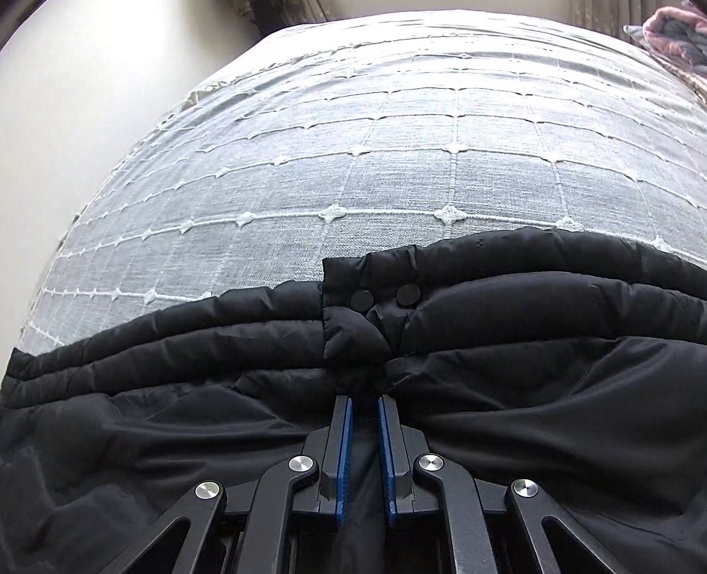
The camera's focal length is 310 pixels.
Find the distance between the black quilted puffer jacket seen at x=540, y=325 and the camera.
Around 10.0 cm.
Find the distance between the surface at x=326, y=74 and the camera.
Around 38.4 cm.
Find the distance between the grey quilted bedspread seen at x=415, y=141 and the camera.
Around 21.7 cm.
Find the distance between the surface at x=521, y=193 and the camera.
Around 16.4 cm.
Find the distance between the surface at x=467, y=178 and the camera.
Around 18.0 cm.
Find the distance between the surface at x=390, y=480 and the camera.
Around 6.8 cm.
